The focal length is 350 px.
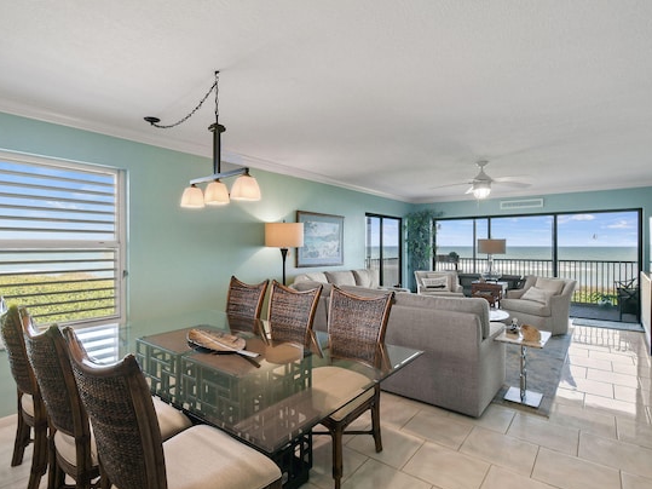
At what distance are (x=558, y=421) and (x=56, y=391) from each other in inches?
126

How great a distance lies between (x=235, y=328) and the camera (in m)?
2.69

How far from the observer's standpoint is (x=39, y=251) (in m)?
2.80

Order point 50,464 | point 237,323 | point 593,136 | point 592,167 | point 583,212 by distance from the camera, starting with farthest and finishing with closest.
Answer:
point 583,212 > point 592,167 > point 593,136 > point 237,323 > point 50,464

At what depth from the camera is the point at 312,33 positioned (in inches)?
71.6

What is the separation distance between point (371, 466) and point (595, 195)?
6.68 m

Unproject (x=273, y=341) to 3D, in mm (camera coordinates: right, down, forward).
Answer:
(-354, 657, 2355)

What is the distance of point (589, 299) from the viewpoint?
7.39 m

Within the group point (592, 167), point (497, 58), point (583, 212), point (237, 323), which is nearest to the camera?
point (497, 58)

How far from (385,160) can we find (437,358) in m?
2.64

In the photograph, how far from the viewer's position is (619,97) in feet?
8.62

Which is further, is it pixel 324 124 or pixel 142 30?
pixel 324 124

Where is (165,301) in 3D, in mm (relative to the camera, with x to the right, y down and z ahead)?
(-1639, 583, 3518)

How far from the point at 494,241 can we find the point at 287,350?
234 inches

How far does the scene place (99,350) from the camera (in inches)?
86.7

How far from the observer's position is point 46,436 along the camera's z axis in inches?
71.5

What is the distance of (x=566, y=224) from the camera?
6915mm

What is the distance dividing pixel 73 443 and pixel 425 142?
3.67 meters

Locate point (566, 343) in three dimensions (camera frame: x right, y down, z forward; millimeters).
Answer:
(3223, 1323, 4785)

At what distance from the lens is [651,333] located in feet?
14.1

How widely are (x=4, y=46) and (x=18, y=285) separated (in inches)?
69.0

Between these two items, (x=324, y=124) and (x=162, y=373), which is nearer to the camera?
(x=162, y=373)
